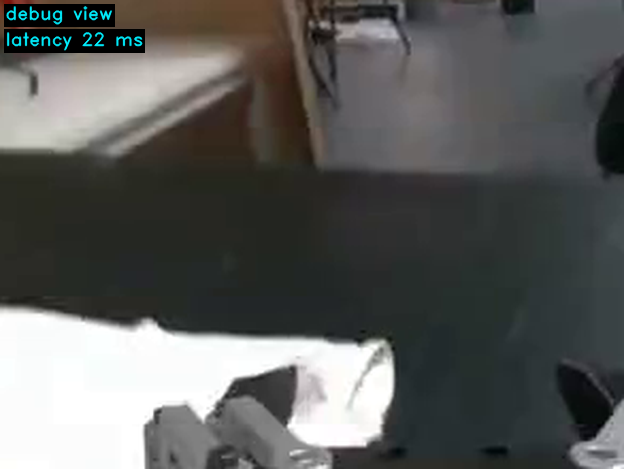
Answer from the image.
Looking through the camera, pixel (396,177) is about 63 centimeters away.
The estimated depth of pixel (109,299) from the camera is 51 centimeters.
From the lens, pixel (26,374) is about 41 centimeters away.
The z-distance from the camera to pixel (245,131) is 136 centimeters.
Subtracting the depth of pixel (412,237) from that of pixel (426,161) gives 229 centimeters.
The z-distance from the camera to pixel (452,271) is 47 centimeters.
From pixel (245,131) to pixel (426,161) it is 158 centimeters.
